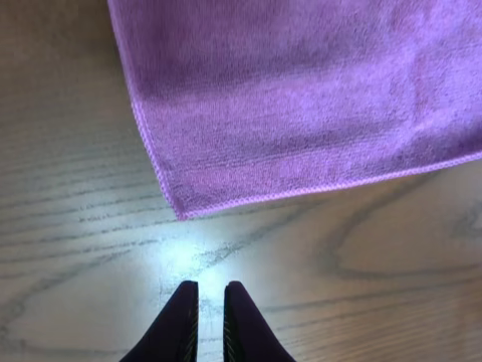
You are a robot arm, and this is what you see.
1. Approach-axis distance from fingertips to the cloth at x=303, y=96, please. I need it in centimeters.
9.8 cm
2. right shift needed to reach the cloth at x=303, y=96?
yes
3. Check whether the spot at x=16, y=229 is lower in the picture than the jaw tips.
no
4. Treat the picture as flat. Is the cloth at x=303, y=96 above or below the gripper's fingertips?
above
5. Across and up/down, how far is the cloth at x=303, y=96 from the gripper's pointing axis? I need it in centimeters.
4.9 cm to the right and 3.8 cm up
